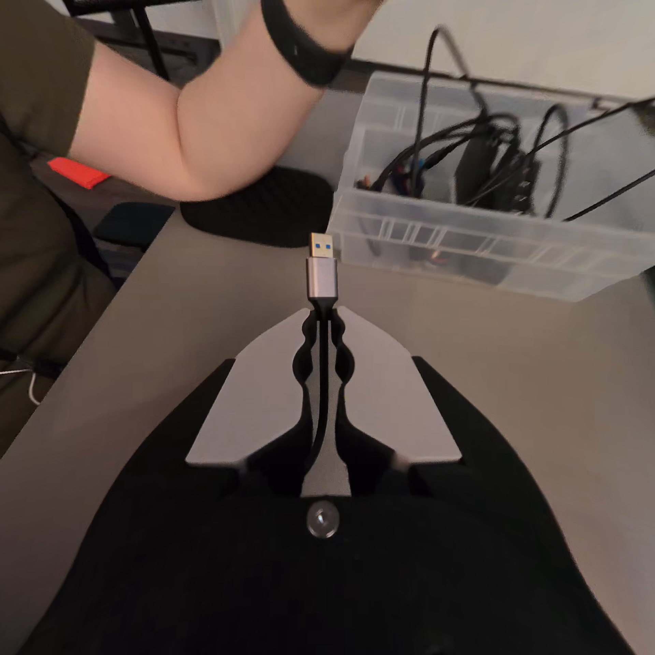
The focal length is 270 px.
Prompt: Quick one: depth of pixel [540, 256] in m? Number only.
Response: 0.250

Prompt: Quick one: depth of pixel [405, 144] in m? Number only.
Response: 0.370

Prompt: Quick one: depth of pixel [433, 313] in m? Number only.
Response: 0.293

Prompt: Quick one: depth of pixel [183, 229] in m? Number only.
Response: 0.332

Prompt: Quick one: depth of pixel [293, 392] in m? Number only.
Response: 0.082

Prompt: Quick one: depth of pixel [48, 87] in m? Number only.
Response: 0.220

